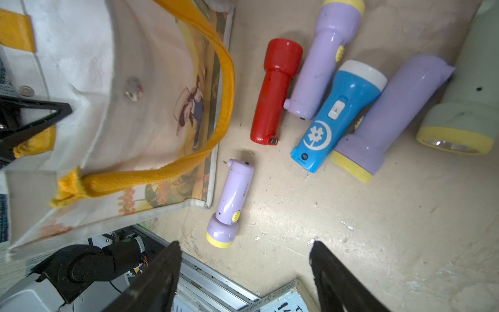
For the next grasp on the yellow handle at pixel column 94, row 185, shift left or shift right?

left

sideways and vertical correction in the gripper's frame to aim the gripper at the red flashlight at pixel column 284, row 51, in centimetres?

The alignment correction needed for the red flashlight at pixel column 284, row 51 in the tool frame is 4.3 centimetres right and 9.8 centimetres up.

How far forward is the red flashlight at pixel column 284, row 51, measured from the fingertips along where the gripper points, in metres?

Roughly 0.175 metres ahead of the tips.

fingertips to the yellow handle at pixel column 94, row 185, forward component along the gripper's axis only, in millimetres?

Still 31 millimetres.

